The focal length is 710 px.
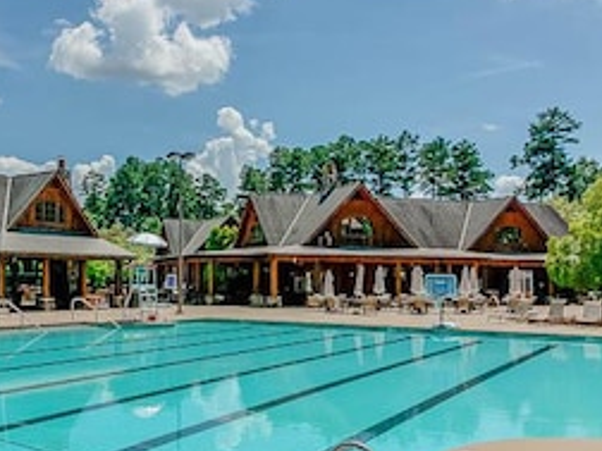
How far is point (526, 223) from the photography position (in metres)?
44.8

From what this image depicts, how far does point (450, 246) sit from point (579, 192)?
37.8 m

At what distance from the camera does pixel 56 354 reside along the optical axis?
16559 mm

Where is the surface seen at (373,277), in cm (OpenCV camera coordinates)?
(363, 299, 4042)

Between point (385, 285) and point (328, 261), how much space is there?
12.6 feet

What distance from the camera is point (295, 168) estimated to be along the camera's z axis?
7853 cm

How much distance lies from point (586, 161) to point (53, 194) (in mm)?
63370

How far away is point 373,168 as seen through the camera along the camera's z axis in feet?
247

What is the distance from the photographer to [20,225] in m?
28.6

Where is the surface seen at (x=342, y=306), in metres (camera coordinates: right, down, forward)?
(1.70, 3.89, 34.17)

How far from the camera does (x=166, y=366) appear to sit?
15.8m

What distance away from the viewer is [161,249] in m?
44.3

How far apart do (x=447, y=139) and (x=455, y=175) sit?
12.8 ft

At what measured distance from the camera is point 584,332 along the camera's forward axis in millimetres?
24364

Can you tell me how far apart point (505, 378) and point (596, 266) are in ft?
45.7

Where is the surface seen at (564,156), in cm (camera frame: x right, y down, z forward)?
(2371, -613, 7464)

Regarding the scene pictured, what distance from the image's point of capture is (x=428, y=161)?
74554 millimetres
